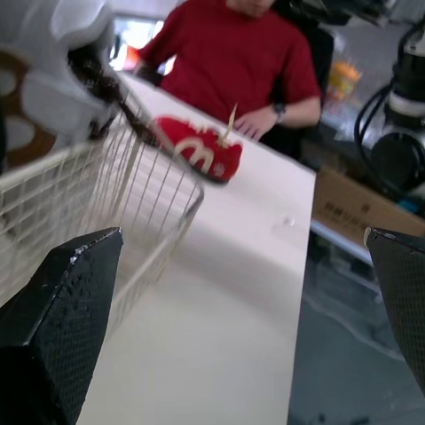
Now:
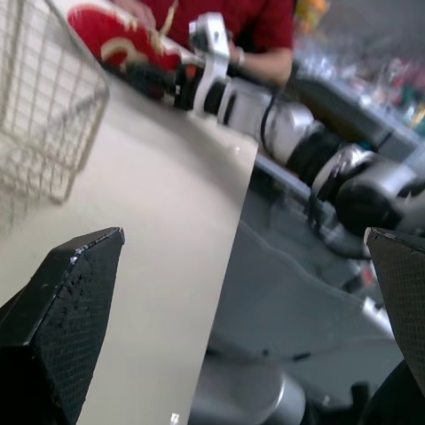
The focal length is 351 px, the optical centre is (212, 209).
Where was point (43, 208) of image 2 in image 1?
[143, 291]
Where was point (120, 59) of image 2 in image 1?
[190, 152]
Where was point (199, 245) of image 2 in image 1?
[272, 315]
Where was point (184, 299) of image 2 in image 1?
[266, 367]
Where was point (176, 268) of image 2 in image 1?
[255, 338]
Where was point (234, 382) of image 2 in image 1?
out of view
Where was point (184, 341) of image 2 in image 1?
[270, 407]
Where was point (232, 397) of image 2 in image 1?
out of view
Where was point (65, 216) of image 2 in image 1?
[162, 294]
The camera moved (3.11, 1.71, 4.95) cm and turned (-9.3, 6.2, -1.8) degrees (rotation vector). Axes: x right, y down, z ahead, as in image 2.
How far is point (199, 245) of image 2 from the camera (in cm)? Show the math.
Match in image 1: (272, 315)
Lens distortion: small
With the camera's turn undone = (272, 315) rotated by (9.3, -6.2, 1.8) degrees = (230, 255)
Disparity in x = 230 − 199 = 31 px
Pixels from centre = 230 − 212 = 18 px
Depth = (focal length × move right − pixels from centre × move ahead) ÷ disparity = (351 × 3.11 − 18 × 4.95) ÷ 31 = (1091.61 − 89.1) ÷ 31 = 1002.51 ÷ 31 = 32.3 cm
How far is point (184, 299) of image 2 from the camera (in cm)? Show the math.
Match in image 1: (266, 367)
Lens distortion: small
With the camera's turn undone = (266, 367) rotated by (9.3, -6.2, 1.8) degrees = (222, 302)
Disparity in x = 222 − 184 = 38 px
Pixels from centre = 222 − 212 = 10 px
Depth = (focal length × move right − pixels from centre × move ahead) ÷ disparity = (351 × 3.11 − 10 × 4.95) ÷ 38 = (1091.61 − 49.5) ÷ 38 = 1042.11 ÷ 38 = 27.4 cm
